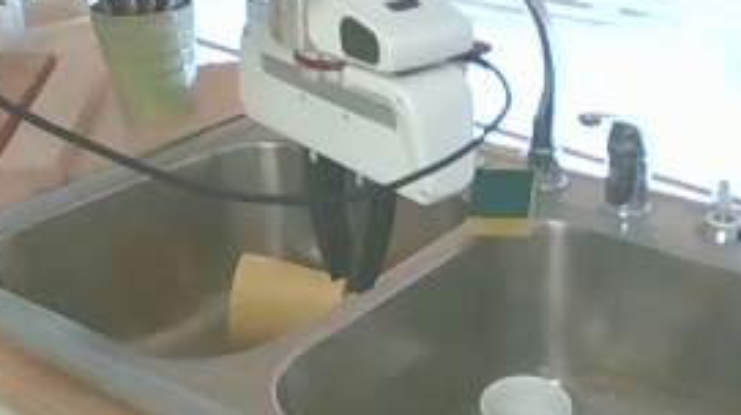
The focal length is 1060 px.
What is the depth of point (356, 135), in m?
0.643
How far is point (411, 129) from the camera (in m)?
0.593
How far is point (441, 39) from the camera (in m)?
0.595
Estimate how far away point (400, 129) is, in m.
0.609
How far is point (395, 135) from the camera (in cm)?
61.5
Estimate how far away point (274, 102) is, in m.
0.702
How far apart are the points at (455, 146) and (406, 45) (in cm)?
6.7
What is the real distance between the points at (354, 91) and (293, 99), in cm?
6.6
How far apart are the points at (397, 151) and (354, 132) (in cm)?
4.2
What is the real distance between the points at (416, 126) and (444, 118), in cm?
1.9
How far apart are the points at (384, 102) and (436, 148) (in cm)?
4.5
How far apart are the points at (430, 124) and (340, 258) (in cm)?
16.9
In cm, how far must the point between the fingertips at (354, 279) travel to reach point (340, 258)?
1.8
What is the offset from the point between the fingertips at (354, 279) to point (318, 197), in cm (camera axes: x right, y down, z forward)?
-2.1, -5.6, -1.8
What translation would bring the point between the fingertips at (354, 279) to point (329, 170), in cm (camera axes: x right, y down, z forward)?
-1.1, -7.4, -3.7
